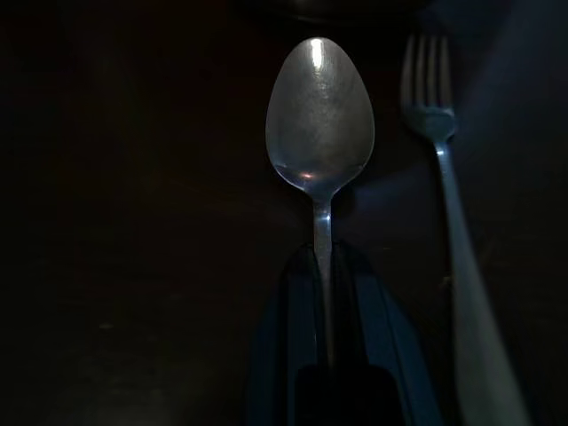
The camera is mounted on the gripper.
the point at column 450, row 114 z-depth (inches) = 5.4
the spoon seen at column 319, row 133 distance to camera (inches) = 4.6
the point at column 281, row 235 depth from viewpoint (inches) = 4.6
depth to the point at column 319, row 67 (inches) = 4.8
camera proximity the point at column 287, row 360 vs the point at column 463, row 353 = point at column 287, row 360
